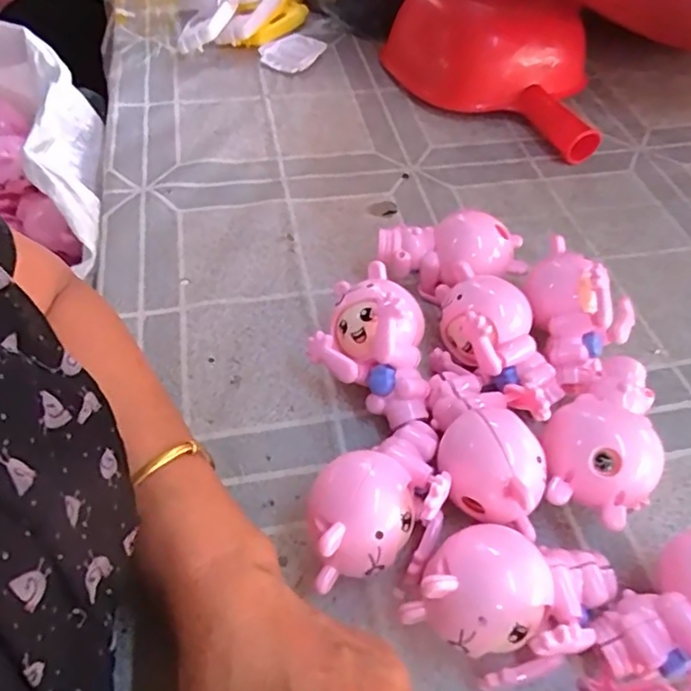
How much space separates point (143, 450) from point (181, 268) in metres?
0.190

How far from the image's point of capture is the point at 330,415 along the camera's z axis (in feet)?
1.177

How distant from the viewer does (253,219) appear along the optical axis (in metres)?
0.458

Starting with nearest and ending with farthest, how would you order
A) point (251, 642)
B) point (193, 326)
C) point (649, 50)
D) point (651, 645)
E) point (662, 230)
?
point (251, 642) → point (651, 645) → point (193, 326) → point (662, 230) → point (649, 50)

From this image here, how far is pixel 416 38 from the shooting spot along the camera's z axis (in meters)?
0.577

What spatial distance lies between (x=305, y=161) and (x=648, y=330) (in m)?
0.311

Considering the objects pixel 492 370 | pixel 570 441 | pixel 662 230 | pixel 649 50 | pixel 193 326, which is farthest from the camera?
pixel 649 50

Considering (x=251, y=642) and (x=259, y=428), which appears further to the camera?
(x=259, y=428)

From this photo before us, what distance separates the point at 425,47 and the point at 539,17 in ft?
0.377

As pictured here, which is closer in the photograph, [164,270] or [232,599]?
[232,599]

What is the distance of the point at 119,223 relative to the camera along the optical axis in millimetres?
454

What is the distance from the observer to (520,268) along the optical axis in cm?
38.6

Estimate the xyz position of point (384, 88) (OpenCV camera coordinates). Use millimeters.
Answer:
(39, -259, 575)

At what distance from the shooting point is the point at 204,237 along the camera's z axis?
0.447 meters

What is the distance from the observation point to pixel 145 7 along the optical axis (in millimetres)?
650

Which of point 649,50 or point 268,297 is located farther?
point 649,50

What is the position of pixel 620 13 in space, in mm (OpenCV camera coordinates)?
(254, -308, 519)

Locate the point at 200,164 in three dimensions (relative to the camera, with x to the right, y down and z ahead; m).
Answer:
(-0.124, -0.154, 0.492)

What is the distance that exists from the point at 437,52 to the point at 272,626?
535 millimetres

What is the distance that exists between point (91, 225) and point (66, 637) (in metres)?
0.318

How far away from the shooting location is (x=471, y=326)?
0.328 metres

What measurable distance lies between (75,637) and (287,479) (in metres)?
0.143

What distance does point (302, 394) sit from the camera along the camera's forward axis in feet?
1.206
